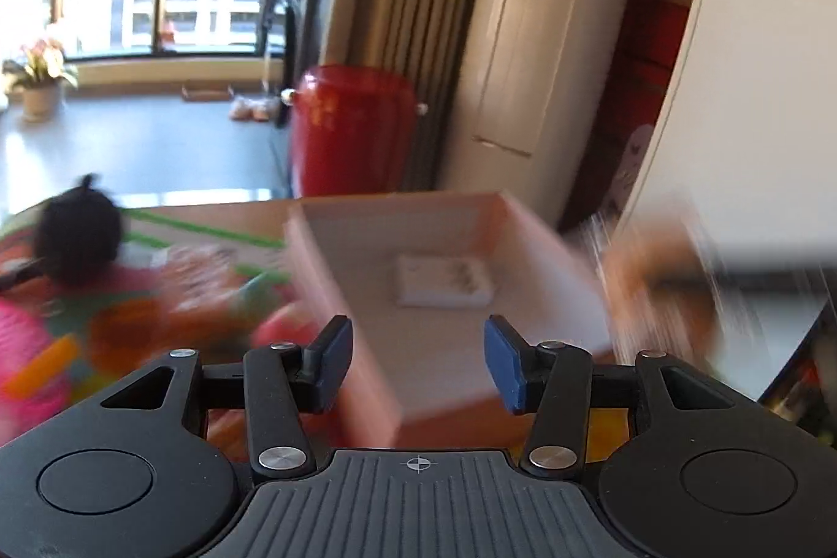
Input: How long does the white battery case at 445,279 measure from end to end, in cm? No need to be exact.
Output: approx. 8 cm
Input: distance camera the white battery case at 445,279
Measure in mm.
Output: approx. 362 mm
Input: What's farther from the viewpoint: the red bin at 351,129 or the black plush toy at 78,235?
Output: the red bin
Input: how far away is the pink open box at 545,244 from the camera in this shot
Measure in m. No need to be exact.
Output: approx. 0.36 m
